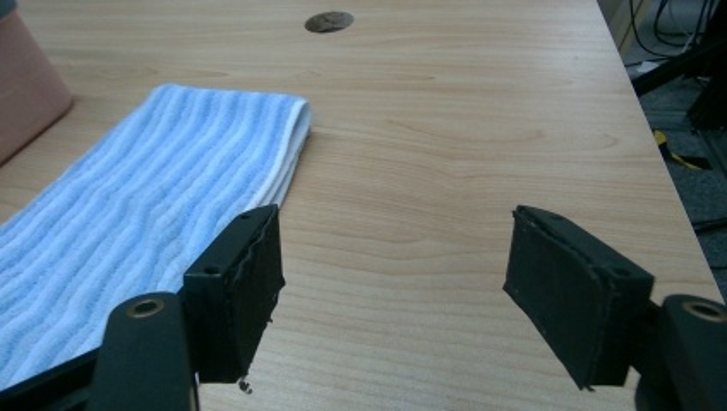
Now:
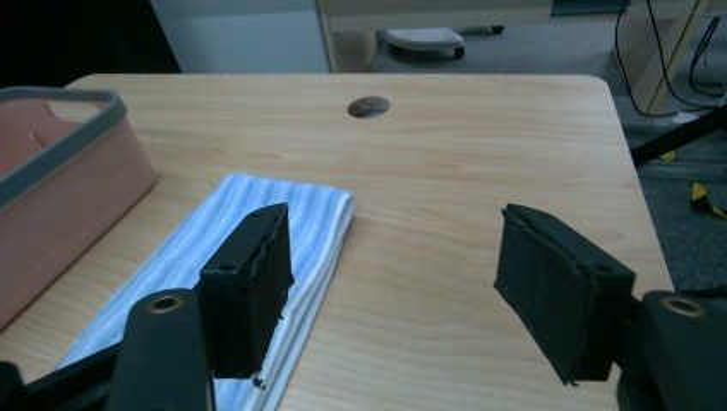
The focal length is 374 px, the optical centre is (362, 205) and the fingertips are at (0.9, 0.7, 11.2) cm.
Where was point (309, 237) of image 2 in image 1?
[256, 151]
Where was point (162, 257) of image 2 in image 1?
[69, 181]
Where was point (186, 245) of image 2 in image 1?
[102, 167]
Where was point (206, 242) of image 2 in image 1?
[129, 162]
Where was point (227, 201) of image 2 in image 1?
[156, 115]
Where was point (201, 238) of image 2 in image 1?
[123, 159]
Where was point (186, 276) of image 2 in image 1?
[101, 200]
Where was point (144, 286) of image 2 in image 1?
[45, 213]
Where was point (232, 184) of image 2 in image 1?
[162, 96]
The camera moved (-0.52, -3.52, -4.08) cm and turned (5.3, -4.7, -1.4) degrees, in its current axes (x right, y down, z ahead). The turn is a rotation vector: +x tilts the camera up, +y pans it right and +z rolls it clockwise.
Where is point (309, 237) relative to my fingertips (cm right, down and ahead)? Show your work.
In image 1: (256, 151)
Lens distortion: small
Without the rotation = (256, 151) rotated by (-5.3, 4.7, 1.4) degrees = (290, 185)
Disparity in y = 185 - 237 = -52 px
Pixels from centre = 185 - 205 = -20 px
Depth = (focal length · move down - pixels from centre · move ahead) / disparity = (374 · (-3.52) - (-20) · (-4.08)) / (-52) = (-1316.48 - 81.6) / (-52) = -1398.08 / (-52) = 26.9 cm
Right of the camera = (x - centre x) · depth / focal length = (309 - 362) · 26.9 / 374 = -3.8 cm
Down from the camera = (y - centre y) · depth / focal length = (237 - 205) · 26.9 / 374 = 2.3 cm
From the fingertips = (right, down, depth) - fingertips = (-3.8, 2.3, 26.9) - (0.9, 0.7, 11.2) = (-4.7, 1.6, 15.7) cm
Would closing now pinch that exact spot? no
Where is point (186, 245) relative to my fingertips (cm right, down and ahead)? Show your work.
In image 1: (102, 167)
Lens distortion: small
Without the rotation = (102, 167) rotated by (-5.3, 4.7, 1.4) degrees = (147, 197)
Disparity in y = 197 - 245 = -48 px
Pixels from centre = 197 - 205 = -8 px
Depth = (focal length · move down - pixels from centre · move ahead) / disparity = (374 · (-3.52) - (-8) · (-4.08)) / (-48) = (-1316.48 - 32.64) / (-48) = -1349.12 / (-48) = 28.1 cm
Right of the camera ≈ -13.4 cm
Down from the camera ≈ 3.1 cm
From the fingertips = (right, down, depth) - fingertips = (-13.4, 3.1, 28.1) - (0.9, 0.7, 11.2) = (-14.3, 2.4, 16.9) cm
Would closing now pinch that exact spot? no
